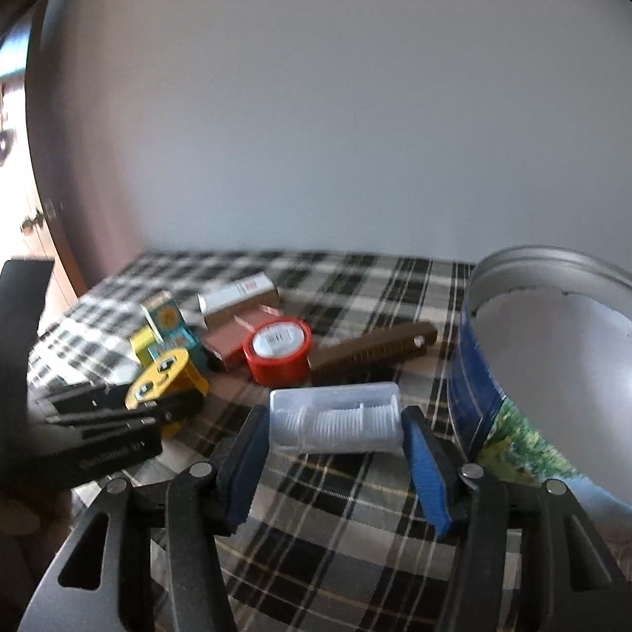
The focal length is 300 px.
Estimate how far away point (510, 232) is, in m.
0.294
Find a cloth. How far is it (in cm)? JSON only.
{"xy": [356, 535], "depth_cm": 12.9}
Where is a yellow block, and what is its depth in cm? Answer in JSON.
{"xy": [159, 379], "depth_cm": 18.3}
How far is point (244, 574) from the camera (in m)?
0.114
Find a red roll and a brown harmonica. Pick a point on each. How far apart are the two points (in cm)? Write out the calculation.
Red roll: pixel (276, 358), depth ≈ 20.5 cm
Brown harmonica: pixel (375, 350), depth ≈ 20.1 cm
Gap across the image ≈ 6.8 cm
Depth gap = 20.5 - 20.1 = 0.4 cm
Straight-line distance = sqrt(gap across the image^2 + depth gap^2) = sqrt(6.8^2 + 0.4^2) = 6.8 cm
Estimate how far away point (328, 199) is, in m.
0.358
